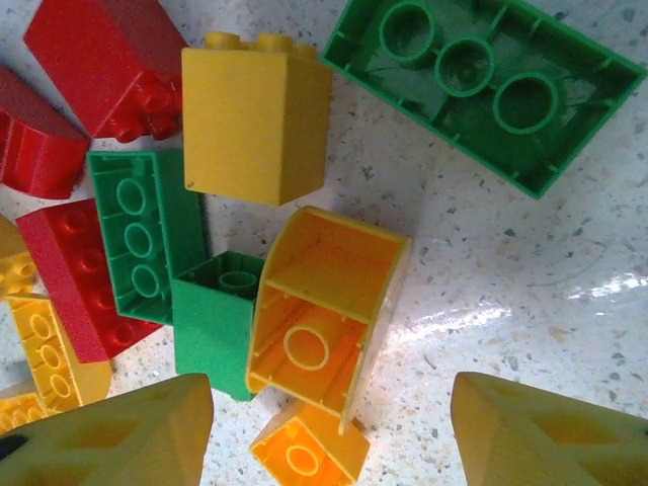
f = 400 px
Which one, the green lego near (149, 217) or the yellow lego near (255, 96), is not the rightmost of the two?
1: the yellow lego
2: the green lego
2
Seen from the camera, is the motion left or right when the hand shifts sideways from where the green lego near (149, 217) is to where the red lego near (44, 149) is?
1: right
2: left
2
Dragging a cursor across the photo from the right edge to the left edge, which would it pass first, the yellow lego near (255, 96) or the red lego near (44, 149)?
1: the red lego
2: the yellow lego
2
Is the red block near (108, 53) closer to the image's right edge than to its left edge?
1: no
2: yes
1
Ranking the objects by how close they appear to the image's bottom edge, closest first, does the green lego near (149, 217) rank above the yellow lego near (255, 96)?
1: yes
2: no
1
